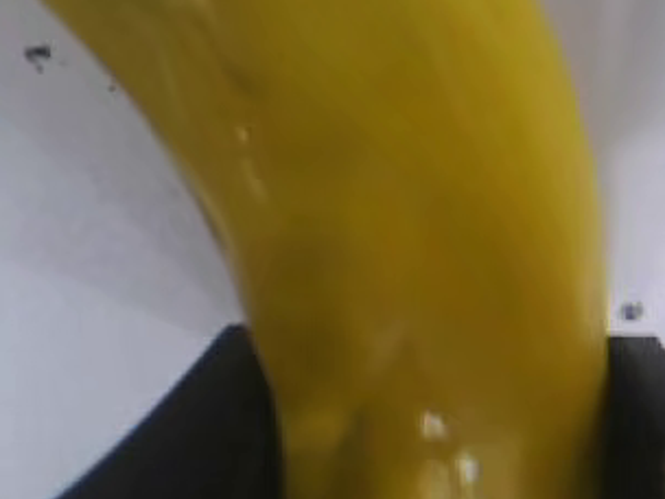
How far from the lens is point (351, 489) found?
112 millimetres

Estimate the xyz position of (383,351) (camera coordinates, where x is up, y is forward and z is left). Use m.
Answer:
(-0.010, 0.108, -0.005)

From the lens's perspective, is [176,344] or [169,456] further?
[176,344]

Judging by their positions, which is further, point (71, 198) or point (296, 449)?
point (71, 198)

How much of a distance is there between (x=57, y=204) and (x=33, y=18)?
24 millimetres

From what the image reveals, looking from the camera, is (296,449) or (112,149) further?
(112,149)

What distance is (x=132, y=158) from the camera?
0.459 feet

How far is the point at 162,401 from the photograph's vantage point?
104 millimetres

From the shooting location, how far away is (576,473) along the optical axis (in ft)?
0.373

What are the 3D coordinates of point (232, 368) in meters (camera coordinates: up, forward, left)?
(-0.011, 0.109, 0.009)

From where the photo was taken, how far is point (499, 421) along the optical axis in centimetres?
11.0

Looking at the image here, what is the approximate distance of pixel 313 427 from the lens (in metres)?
0.112

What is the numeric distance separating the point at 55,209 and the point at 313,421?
0.051 m

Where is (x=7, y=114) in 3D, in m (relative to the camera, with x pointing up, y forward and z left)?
(0.016, 0.139, 0.039)

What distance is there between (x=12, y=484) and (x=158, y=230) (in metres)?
0.046

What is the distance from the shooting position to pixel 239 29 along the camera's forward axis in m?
0.106

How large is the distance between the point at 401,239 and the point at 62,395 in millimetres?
69

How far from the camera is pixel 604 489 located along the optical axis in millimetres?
115

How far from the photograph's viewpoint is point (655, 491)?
97 millimetres

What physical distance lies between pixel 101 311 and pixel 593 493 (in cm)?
6.8
